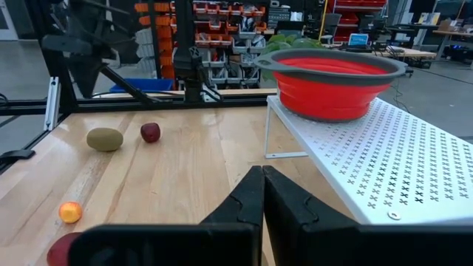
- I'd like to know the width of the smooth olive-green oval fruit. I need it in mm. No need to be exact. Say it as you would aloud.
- Forty-nine millimetres.
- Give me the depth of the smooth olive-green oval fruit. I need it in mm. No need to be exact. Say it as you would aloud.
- Five hundred one millimetres.
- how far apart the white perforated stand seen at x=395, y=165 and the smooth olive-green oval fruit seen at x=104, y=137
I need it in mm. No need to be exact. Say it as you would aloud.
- Five hundred sixteen millimetres.
